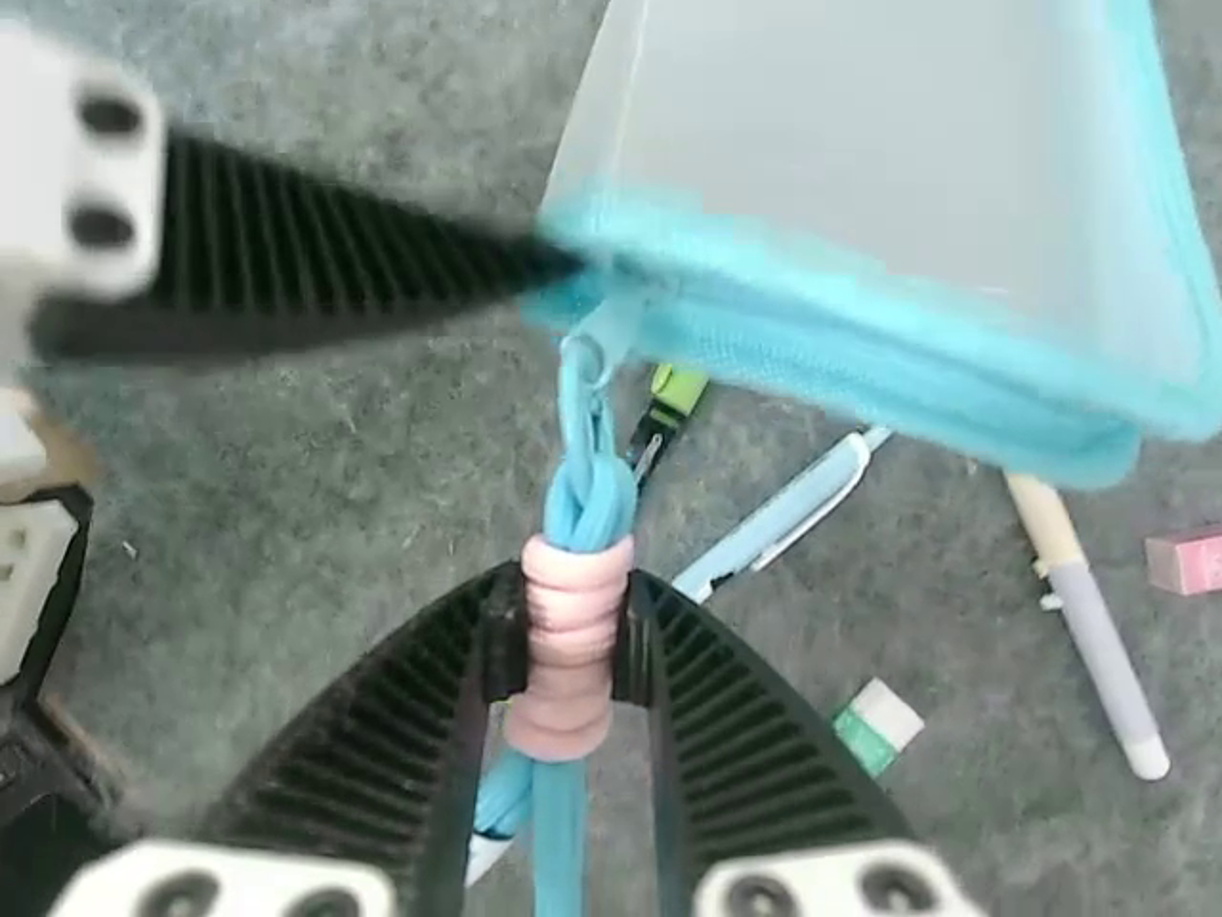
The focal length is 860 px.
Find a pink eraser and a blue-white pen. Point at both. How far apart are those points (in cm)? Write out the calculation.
Pink eraser: at (1184, 558), depth ~ 26.1 cm
Blue-white pen: at (787, 512), depth ~ 25.8 cm
Gap across the image ~ 12.1 cm
Depth gap = 26.1 - 25.8 = 0.3 cm
Distance = sqrt(gap across the image**2 + depth gap**2) = sqrt(12.1**2 + 0.3**2) = 12.1 cm
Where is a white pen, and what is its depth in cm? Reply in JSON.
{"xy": [1093, 640], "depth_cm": 26.8}
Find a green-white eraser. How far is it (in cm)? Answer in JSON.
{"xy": [877, 723], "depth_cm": 25.4}
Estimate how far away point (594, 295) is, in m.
0.136
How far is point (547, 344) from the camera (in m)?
0.252
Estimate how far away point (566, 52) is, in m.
0.246
